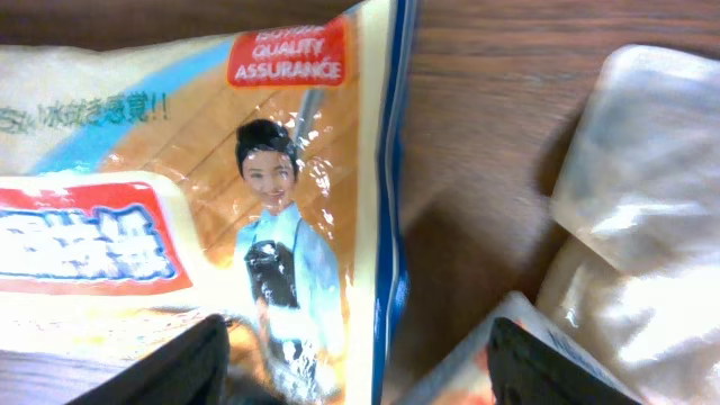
Tell me the distance from the camera to the packet near 200,150. No need to be exact. Reply in plain English.
About 11 centimetres from the camera.
Tell me the up/down offset of the packet near 200,150 relative to the end effector's line of sight in the wrist image. No need to be exact. Reply in plain English.
4 centimetres up relative to the gripper axis.
Could you work out how far sideways the hand must move to line up with the packet near 200,150? No need to be exact. Reply in plain English.
Should be 5 centimetres left.
